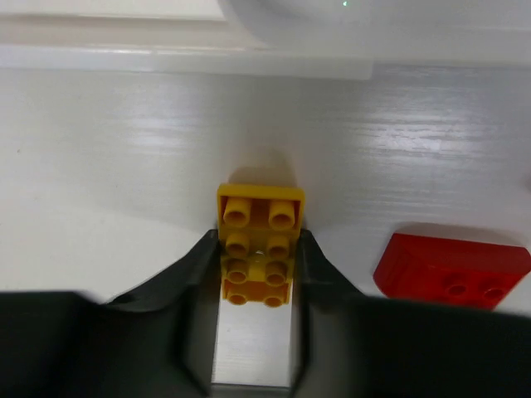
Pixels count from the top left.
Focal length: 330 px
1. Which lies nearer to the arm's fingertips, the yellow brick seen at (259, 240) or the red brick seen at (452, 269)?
yellow brick
